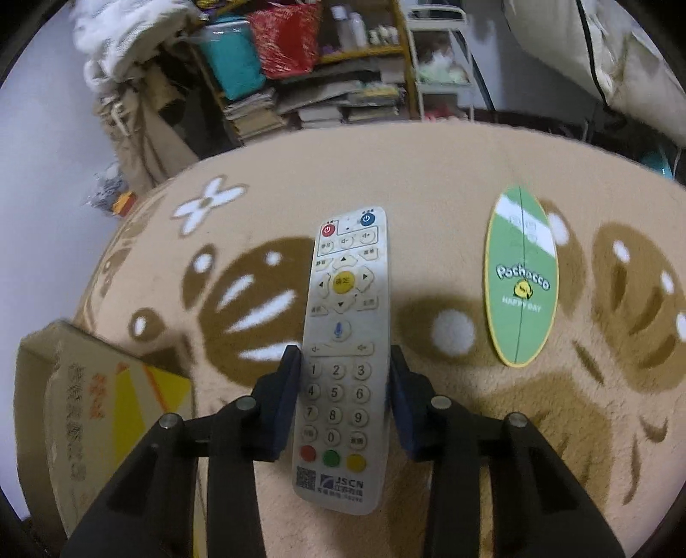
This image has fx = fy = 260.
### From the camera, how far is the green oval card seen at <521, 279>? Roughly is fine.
13 centimetres.

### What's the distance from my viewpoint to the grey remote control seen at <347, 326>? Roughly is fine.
12 centimetres.

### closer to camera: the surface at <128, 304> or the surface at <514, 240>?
The surface at <514, 240>.

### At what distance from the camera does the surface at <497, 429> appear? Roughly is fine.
6 centimetres.

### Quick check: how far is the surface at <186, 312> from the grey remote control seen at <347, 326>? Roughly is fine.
14 centimetres.

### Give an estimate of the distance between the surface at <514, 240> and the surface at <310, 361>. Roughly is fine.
15 centimetres.

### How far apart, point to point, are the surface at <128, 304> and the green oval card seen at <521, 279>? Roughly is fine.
34 centimetres.

